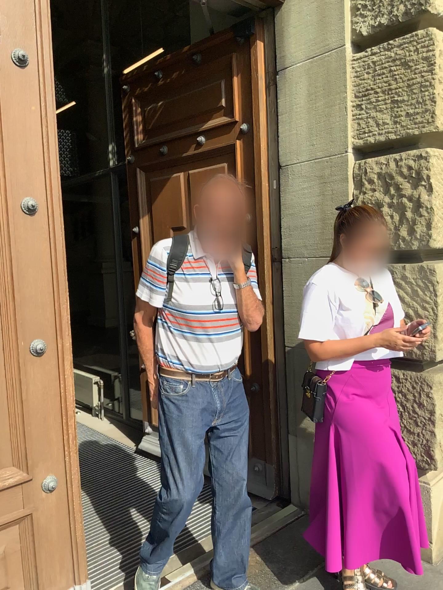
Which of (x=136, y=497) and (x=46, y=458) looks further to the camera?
(x=136, y=497)

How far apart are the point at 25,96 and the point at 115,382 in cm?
319

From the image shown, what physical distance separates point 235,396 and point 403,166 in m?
1.28

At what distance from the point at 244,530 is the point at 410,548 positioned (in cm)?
68

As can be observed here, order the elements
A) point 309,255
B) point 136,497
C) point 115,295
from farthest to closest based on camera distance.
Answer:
point 115,295
point 136,497
point 309,255

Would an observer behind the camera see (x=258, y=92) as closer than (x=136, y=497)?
Yes

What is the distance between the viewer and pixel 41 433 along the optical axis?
1.84m

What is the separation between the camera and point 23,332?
1.78m

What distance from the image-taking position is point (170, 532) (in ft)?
6.70

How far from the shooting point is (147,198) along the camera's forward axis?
3.53m

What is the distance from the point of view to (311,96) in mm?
2537

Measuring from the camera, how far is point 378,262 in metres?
2.31

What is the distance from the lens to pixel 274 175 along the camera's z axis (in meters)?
2.78

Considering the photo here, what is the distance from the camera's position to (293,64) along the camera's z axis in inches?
103

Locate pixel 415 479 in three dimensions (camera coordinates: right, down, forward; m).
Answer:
(0.87, 0.85, 2.20)

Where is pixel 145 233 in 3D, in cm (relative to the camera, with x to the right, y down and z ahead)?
(-54, -40, 354)

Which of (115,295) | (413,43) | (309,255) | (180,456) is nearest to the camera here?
(180,456)

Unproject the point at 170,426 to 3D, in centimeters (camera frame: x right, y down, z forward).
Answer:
(-20, 55, 196)

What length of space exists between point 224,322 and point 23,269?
0.78 meters

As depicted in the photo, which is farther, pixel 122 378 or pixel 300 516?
pixel 122 378

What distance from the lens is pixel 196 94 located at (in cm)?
315

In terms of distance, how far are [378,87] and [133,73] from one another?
6.18ft

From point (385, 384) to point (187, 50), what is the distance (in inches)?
93.4
